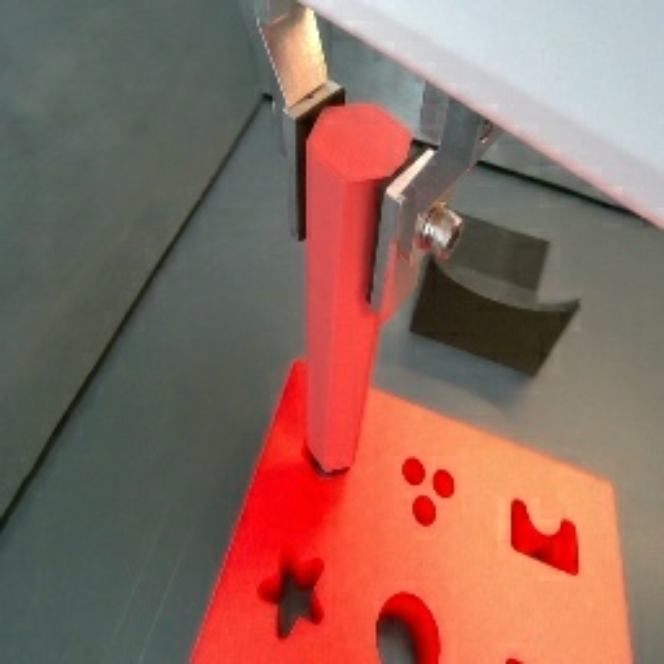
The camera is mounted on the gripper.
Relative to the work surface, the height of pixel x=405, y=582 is 0.048 m.
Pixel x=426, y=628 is 0.034 m above the work surface.
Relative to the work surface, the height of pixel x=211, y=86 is 0.043 m.
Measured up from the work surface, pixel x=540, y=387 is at 0.000 m.
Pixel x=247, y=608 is 0.048 m above the work surface.
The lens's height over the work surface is 0.293 m.
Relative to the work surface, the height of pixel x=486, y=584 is 0.048 m.
